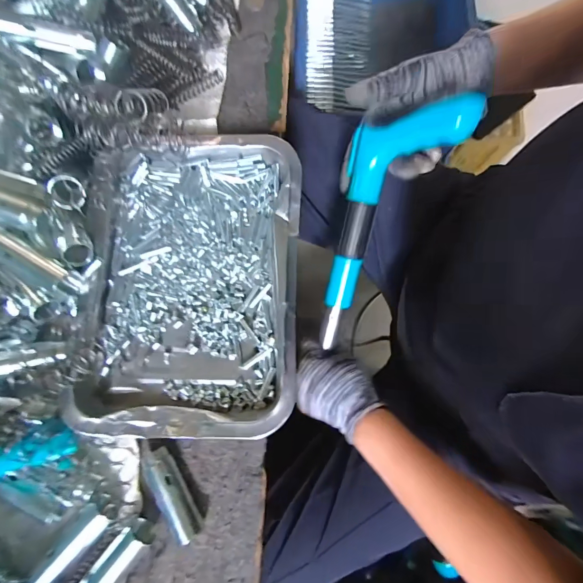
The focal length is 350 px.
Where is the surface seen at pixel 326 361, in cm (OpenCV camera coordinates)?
(4.0, 8.0, 40.5)

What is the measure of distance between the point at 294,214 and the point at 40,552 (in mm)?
348

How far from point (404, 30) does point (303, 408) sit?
0.790 meters

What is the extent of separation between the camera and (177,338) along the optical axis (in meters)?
0.309

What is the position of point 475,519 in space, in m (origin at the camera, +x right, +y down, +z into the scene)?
(0.152, 0.188, 0.292)

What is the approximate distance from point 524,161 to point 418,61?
14.4 centimetres

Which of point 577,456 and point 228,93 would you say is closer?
point 577,456

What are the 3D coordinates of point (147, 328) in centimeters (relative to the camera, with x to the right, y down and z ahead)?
(-12.6, 3.2, 31.0)

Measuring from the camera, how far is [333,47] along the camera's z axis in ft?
2.360

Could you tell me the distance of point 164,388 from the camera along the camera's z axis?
29.4 cm

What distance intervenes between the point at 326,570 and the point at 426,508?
166 millimetres

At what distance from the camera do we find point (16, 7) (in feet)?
0.991

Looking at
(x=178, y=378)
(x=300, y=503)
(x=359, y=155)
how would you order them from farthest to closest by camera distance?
(x=300, y=503), (x=359, y=155), (x=178, y=378)

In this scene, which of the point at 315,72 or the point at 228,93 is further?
the point at 315,72

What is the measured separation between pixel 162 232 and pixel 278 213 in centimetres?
10.8

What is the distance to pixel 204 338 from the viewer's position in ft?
1.008

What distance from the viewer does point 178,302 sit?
0.318 meters

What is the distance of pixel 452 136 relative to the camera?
31.6 centimetres

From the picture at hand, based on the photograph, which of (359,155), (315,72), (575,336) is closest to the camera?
(575,336)

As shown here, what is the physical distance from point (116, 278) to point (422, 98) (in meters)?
0.328

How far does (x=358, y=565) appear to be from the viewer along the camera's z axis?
1.319 ft

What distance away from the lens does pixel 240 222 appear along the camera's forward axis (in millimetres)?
330

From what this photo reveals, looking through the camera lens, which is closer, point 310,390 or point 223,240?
point 223,240
